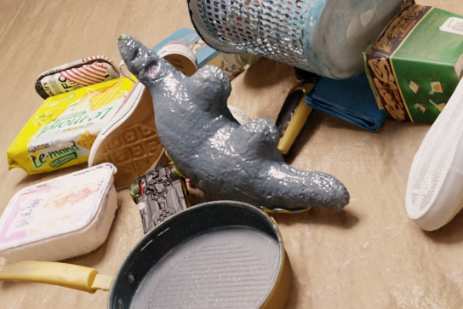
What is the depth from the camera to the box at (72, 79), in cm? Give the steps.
Edge pixels: (34, 89), (116, 66)
True size across the line of sight ≈ 14.5 cm
Size in the image = √((116 − 34)² + (89 − 66)²) = 85 px
Focal length ≈ 780 px
Depth = focal length × true size / size in the image = 780 × 14.5 / 85 = 133.1 cm
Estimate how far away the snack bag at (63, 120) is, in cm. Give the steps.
Edge pixels: (9, 168), (136, 80)
True size across the line of sight ≈ 24.8 cm
Size in the image = √((136 − 9)² + (168 − 80)²) = 155 px
Depth = focal length × true size / size in the image = 780 × 24.8 / 155 = 124.8 cm
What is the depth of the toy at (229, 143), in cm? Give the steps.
Edge pixels: (120, 35), (307, 208)
True size across the line of sight ≈ 30.1 cm
Size in the image = √((307 − 120)² + (208 − 35)²) = 255 px
Depth = focal length × true size / size in the image = 780 × 30.1 / 255 = 92.1 cm
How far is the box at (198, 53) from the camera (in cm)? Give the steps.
Edge pixels: (160, 41), (243, 70)
True size across the line of sight ≈ 14.4 cm
Size in the image = √((243 − 160)² + (70 − 41)²) = 88 px
Depth = focal length × true size / size in the image = 780 × 14.4 / 88 = 127.6 cm
